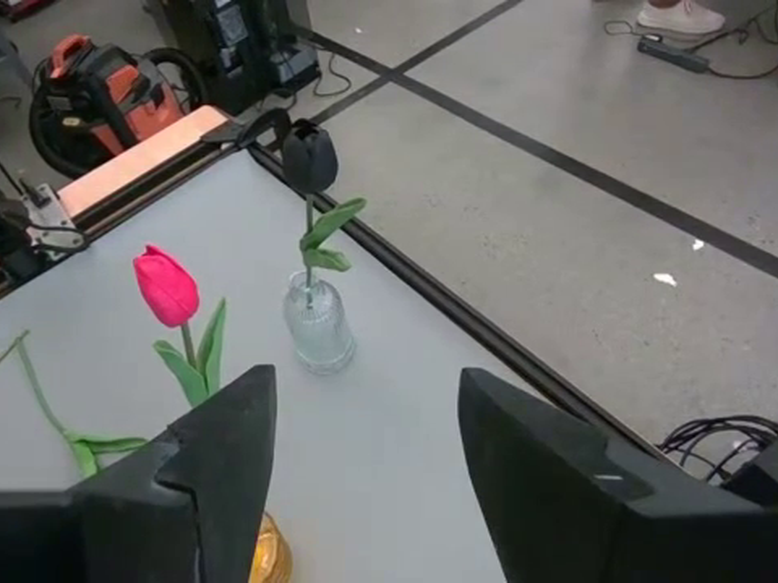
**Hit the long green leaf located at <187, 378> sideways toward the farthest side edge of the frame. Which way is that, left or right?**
Right.

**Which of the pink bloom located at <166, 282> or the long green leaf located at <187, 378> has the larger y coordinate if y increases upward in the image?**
The pink bloom.

